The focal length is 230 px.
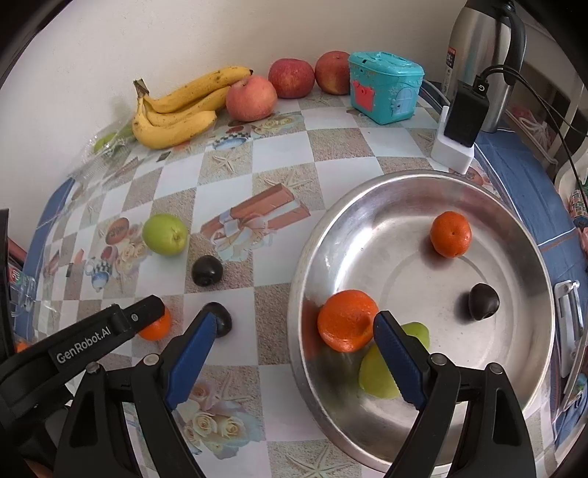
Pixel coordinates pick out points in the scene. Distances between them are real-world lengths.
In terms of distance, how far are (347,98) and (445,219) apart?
0.254 m

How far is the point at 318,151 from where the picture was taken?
22.7 centimetres

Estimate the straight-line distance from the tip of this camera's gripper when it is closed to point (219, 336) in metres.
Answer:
0.065

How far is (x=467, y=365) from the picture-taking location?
0.119m

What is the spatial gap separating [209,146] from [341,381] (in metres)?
0.300

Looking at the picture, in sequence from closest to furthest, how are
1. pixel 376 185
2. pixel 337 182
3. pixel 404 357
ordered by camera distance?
pixel 404 357
pixel 376 185
pixel 337 182

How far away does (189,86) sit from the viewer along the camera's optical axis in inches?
10.18

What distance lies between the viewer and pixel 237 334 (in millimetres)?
159

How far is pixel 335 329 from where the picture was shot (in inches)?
4.82

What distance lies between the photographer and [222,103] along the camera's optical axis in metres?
0.283

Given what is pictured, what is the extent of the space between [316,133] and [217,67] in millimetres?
261

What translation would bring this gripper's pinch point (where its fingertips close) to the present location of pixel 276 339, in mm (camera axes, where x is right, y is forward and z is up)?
(-13, 25, -26)

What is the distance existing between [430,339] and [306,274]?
107mm

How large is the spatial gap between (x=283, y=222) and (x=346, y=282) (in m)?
0.075

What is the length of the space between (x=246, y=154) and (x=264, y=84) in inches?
4.34

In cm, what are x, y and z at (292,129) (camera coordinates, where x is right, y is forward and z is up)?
(-0.1, 25.3, 15.5)

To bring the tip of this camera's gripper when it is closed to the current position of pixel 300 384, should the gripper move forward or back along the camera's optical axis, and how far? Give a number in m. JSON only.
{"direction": "back", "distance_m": 0.018}

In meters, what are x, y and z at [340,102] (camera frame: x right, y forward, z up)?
(0.071, 0.277, 0.226)

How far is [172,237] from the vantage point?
6.88 inches

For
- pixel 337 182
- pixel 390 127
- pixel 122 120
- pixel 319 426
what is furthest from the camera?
pixel 122 120

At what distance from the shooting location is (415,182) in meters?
0.161

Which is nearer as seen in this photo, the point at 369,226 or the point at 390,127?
the point at 369,226

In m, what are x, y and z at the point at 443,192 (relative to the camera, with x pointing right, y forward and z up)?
(0.132, 0.161, 0.053)

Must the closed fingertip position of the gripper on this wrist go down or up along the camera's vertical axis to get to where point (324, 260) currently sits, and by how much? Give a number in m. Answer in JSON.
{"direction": "up", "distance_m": 0.032}

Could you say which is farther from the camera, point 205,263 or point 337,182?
point 337,182

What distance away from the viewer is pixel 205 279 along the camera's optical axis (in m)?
0.167

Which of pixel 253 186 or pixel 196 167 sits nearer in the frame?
pixel 253 186
